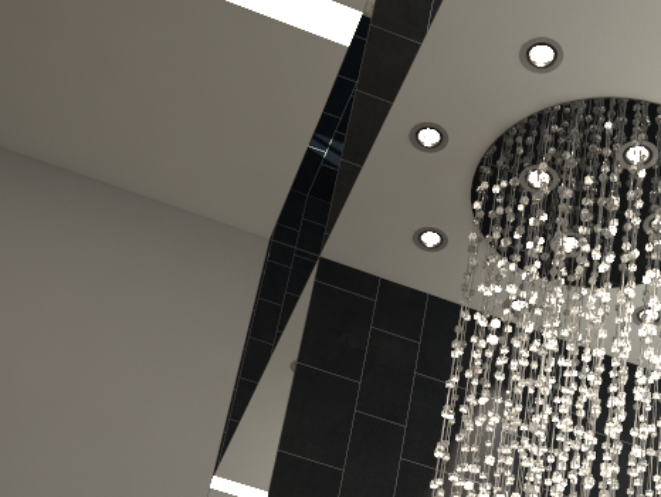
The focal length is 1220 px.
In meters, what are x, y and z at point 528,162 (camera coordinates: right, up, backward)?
(0.96, 0.39, -6.38)

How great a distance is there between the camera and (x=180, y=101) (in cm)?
648

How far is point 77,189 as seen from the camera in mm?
6926

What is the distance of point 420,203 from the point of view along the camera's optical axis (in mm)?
6722

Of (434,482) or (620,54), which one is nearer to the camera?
(434,482)

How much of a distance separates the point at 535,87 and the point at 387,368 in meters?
1.68

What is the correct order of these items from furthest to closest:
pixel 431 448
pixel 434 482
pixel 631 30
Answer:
pixel 431 448, pixel 631 30, pixel 434 482

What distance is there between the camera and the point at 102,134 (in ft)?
22.1

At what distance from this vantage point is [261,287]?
6.92 meters

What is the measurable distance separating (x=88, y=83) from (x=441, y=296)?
225 cm

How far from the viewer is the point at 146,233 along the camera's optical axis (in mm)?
6893

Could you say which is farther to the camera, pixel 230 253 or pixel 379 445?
pixel 230 253

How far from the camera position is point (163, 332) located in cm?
655

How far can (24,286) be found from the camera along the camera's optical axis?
6.46 metres

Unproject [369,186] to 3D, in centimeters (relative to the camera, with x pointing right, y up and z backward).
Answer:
(20, 30, -669)

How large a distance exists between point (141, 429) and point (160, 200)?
1.43 metres

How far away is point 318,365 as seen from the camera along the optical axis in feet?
22.1

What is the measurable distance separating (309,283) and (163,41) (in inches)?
60.5

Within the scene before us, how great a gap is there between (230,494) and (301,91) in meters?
1.96

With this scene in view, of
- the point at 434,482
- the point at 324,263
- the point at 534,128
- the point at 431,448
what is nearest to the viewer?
the point at 434,482

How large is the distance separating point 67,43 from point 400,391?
7.91 feet

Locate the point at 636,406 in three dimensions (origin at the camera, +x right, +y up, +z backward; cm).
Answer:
(143, -72, -580)

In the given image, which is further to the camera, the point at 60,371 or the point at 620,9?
the point at 60,371
